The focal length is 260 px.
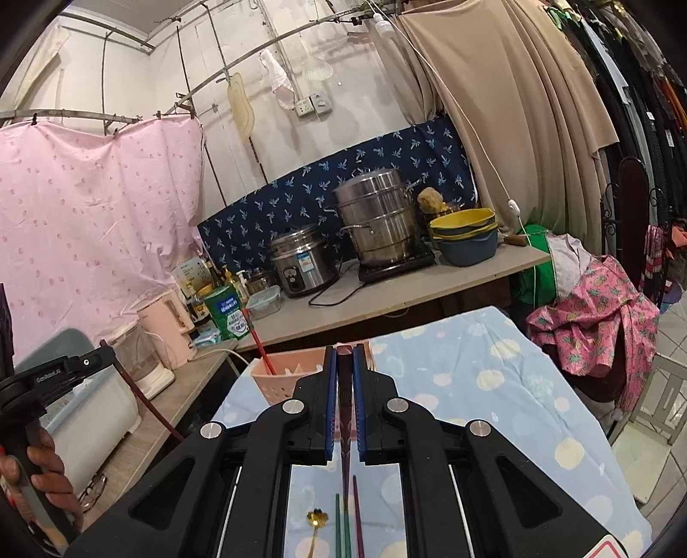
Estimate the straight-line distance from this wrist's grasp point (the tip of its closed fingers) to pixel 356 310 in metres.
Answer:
0.664

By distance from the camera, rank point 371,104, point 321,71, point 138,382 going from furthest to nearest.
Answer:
1. point 371,104
2. point 321,71
3. point 138,382

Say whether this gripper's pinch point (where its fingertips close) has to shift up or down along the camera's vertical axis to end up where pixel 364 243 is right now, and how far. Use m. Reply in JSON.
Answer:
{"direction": "up", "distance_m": 0.195}

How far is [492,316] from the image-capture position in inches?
21.59

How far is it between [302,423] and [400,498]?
295 mm

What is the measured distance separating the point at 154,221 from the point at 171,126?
0.551 metres

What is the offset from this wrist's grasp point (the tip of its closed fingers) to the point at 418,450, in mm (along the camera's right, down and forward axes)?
(17, 3, -74)

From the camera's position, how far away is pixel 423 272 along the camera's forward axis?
2.898ft

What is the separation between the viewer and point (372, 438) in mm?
65

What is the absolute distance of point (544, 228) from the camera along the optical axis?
0.964 m

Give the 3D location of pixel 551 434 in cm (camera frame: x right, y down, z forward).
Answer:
(27.4, 19.4, 23.3)

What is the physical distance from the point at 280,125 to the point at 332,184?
0.473m

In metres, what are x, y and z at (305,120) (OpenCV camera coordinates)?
(-0.208, -0.879, 1.183)

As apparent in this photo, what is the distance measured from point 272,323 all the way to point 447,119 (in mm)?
1176

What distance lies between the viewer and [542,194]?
0.948 metres

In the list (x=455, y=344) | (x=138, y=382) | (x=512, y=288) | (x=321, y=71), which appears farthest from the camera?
(x=321, y=71)

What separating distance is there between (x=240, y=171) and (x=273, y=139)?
258mm

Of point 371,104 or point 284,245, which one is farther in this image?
point 371,104

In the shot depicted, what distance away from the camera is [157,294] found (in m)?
0.962

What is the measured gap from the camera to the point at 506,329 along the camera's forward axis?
48.6 cm

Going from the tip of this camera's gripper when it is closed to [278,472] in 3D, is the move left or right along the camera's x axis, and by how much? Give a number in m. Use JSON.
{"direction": "left", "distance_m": 0.016}

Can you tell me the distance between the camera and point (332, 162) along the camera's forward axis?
1145 mm

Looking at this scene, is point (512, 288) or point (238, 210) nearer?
point (512, 288)

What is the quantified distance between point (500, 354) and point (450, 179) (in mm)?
880

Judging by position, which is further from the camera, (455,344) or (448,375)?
(455,344)

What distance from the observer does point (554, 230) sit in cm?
100.3

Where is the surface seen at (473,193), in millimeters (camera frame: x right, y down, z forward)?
(562, -416, 1016)
